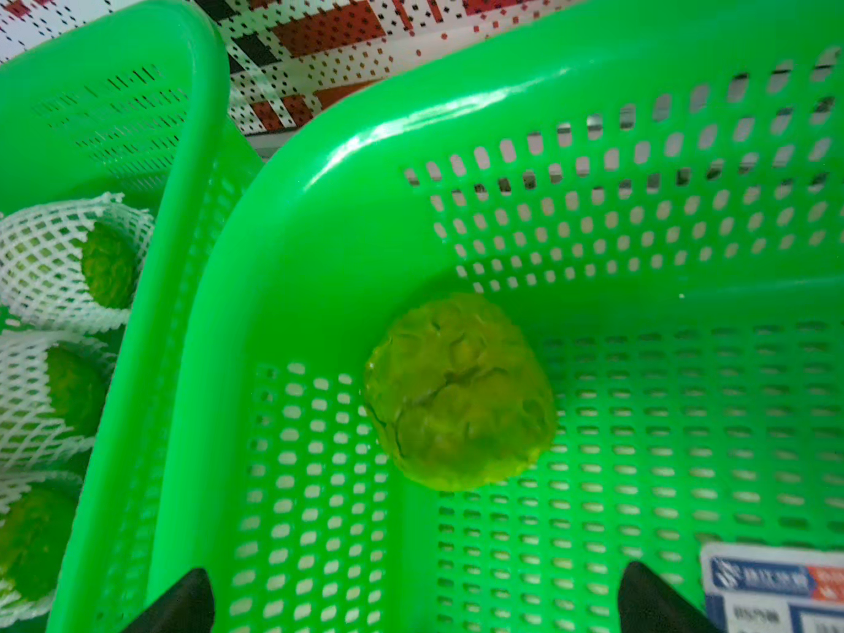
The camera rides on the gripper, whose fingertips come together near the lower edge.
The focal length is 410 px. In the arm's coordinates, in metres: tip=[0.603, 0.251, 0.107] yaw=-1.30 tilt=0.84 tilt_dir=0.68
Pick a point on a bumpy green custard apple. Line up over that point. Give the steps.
Bumpy green custard apple: at (458, 394)
Where the gripper would land: (489, 554)
Error right in the image ≈ 0.007 m, ignoring height (the point only appears left of the landing spot because of the viewpoint)
Error up in the image ≈ 0.048 m
Image right, in the arm's axes = (cos(yaw), sin(yaw)) = (cos(-1.30), sin(-1.30)) = (0.267, -0.964)
Image up, in the arm's axes = (-sin(yaw), cos(yaw)) = (0.964, 0.267)
Move = error right × image right + error up × image up = 0.007 × (0.267, -0.964) + 0.048 × (0.964, 0.267) = (0.048, 0.006) m
New position = tip + move = (0.603, 0.251) + (0.048, 0.006) = (0.651, 0.257) m
Length of the move = √(0.048² + 0.006²) = 0.048 m
Lined up already (within 0.02 m)? 0.048 ≥ 0.02, so no
